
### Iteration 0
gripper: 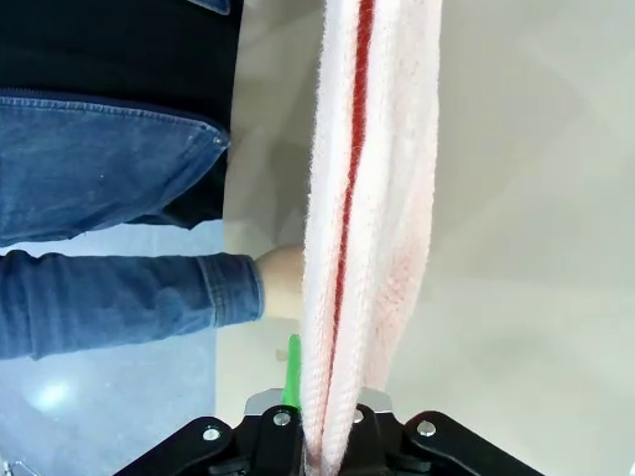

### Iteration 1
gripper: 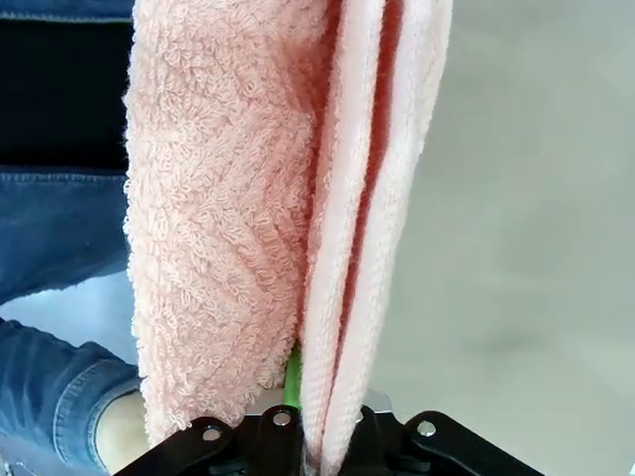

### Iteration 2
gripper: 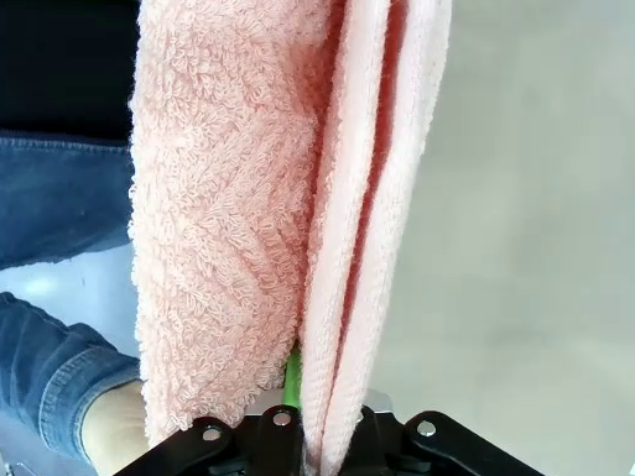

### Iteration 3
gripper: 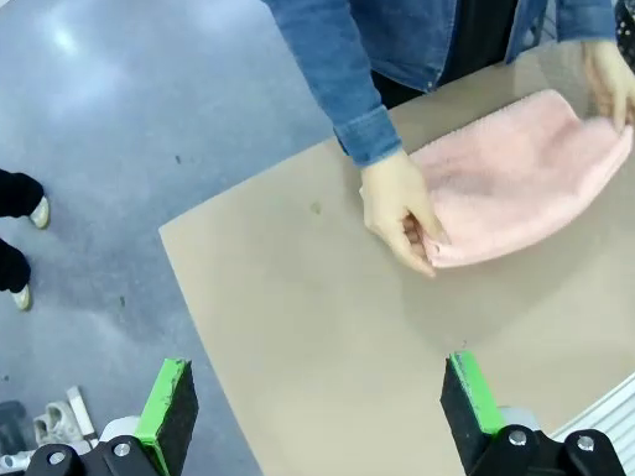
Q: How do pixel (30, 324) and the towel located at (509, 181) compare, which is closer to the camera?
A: The towel located at (509, 181).
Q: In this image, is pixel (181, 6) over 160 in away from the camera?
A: No.
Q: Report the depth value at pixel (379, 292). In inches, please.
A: 26.6 in.
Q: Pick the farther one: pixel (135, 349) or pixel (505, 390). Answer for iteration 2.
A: Pixel (135, 349).
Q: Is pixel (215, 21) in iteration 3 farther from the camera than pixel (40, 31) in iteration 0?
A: Yes.
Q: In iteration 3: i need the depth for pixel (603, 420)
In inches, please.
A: 27.5 in.
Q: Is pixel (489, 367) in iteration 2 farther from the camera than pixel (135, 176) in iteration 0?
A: Yes.
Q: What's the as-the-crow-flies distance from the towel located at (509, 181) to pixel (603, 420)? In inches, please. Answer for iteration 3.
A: 20.2 in.
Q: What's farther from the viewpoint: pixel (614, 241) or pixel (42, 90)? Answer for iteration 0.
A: Pixel (614, 241).
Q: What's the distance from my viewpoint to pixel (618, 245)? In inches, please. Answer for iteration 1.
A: 16.4 in.
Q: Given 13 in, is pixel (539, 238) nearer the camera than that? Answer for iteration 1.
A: No.
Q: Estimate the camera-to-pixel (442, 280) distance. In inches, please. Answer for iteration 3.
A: 26.3 in.
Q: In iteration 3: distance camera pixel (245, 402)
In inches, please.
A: 25.7 in.
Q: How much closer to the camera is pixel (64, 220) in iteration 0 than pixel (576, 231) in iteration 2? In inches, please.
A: 2.3 in.
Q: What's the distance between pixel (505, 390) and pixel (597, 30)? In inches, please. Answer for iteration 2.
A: 16.9 in.
